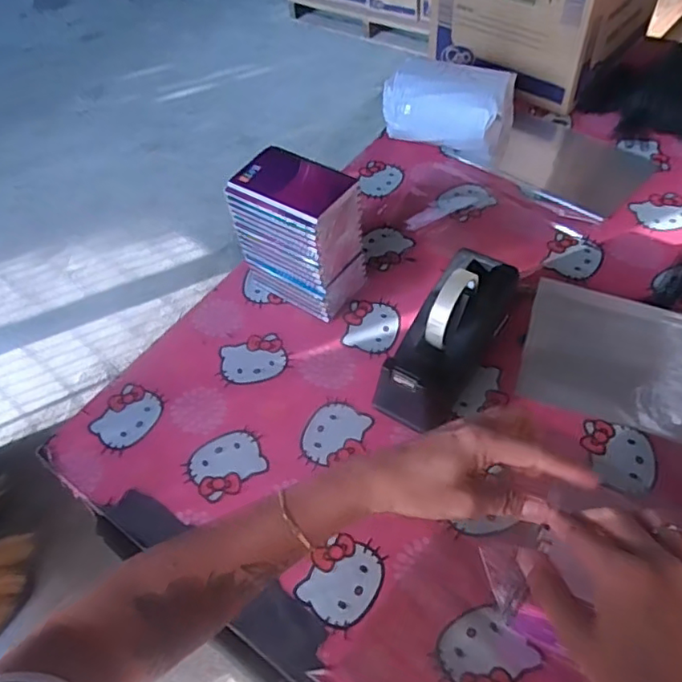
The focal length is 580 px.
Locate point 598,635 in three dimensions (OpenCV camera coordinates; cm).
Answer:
(13.8, 15.8, 31.1)

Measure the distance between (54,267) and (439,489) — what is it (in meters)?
2.186

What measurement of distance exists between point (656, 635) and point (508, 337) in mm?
439

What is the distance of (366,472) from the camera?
391mm

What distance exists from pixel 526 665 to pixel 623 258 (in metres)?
0.526

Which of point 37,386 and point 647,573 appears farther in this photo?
point 37,386

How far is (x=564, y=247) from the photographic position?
0.805 metres

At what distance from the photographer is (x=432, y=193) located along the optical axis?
35.32 inches

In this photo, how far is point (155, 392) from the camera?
27.91 inches

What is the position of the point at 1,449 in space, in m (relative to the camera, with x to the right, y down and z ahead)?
(-1.034, 0.331, 1.762)

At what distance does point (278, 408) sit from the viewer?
677 mm

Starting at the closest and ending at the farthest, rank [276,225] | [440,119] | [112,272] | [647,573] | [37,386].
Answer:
[647,573] → [276,225] → [440,119] → [37,386] → [112,272]

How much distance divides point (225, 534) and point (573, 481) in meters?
0.234

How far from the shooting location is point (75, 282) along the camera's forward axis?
2181 mm

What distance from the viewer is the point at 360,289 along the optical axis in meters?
0.783

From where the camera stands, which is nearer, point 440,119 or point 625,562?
point 625,562

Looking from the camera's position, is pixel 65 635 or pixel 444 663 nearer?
pixel 65 635

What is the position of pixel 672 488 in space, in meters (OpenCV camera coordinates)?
(0.335, 0.149, 0.585)

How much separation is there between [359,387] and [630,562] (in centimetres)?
39.3

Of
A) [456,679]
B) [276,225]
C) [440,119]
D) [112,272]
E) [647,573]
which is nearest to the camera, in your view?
[647,573]

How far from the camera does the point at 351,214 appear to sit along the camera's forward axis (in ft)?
2.227

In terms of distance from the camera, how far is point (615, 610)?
310mm

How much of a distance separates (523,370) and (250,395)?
326mm
